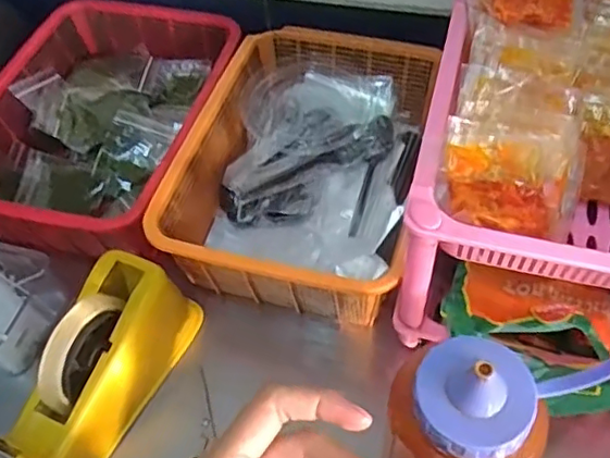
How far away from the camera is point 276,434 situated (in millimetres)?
266

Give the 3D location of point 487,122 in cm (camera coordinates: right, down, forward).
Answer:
(12.9, -7.5, 44.3)

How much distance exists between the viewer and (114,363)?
48.9cm

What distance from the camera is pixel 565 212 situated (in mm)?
425

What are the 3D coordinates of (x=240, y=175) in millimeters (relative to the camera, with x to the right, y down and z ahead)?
(-61, -50, 597)

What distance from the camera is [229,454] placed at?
253mm

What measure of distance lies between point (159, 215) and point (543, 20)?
0.352 meters

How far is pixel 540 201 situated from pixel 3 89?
54.5 centimetres

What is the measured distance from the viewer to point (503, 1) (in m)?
0.495

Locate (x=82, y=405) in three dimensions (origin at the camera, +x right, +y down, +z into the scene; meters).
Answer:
(-0.168, 0.133, 0.478)

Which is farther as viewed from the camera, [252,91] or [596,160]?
[252,91]

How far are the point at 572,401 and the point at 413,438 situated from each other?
0.173 metres

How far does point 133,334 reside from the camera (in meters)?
0.494

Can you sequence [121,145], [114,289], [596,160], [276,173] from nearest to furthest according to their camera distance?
[596,160] < [114,289] < [276,173] < [121,145]

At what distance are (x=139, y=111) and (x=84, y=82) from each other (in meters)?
0.105

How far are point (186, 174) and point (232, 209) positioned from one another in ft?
0.185

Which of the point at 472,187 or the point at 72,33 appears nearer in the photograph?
the point at 472,187

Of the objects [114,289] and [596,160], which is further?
[114,289]

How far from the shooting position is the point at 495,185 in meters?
0.423

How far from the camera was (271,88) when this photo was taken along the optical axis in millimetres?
692

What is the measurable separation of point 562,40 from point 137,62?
47.1 centimetres

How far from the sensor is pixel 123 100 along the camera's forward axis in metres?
0.697

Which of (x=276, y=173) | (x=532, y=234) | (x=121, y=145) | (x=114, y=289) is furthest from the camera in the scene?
(x=121, y=145)
